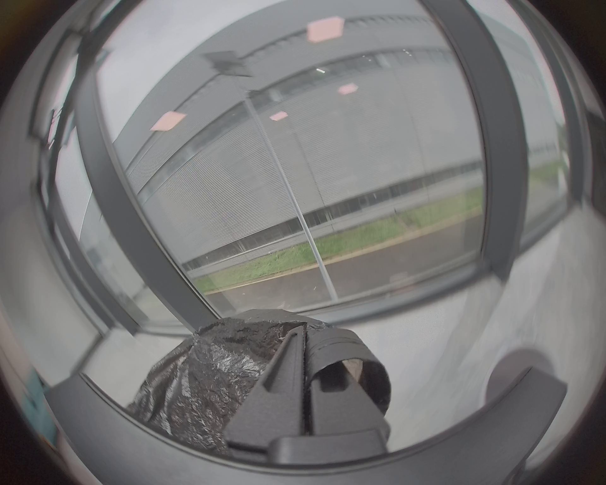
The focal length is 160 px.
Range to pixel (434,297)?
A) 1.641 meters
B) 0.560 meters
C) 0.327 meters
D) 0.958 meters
B)
